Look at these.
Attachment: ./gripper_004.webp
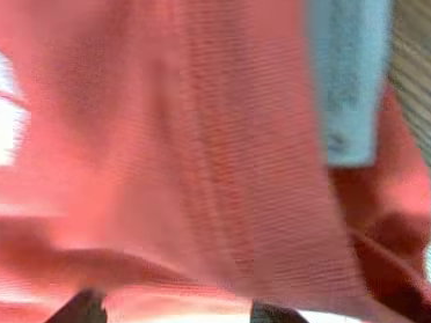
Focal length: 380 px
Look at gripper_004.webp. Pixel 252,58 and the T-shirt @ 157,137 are 3.4 centimeters apart.
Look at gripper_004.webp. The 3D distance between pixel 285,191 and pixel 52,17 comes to 8.5 centimeters.
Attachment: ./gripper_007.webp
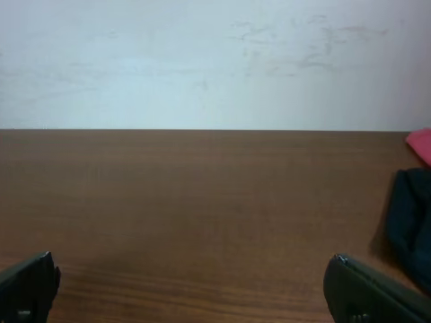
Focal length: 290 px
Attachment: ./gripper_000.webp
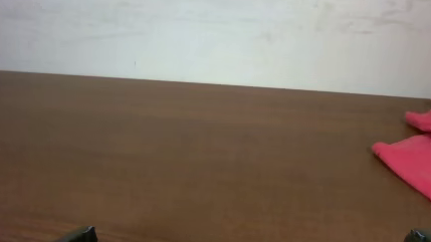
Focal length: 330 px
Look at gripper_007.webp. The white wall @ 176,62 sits 57.6 centimeters from the camera.
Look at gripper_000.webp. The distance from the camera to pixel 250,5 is 56.3 centimeters.
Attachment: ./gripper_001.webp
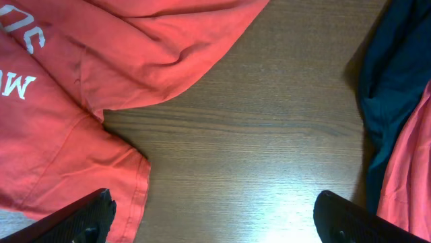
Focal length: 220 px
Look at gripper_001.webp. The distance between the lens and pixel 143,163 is 30.2 centimeters.
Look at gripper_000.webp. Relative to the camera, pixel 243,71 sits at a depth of 62.4 centimeters.
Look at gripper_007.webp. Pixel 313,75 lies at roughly 57.5 centimeters from the camera.
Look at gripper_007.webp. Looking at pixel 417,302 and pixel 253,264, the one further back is pixel 253,264.
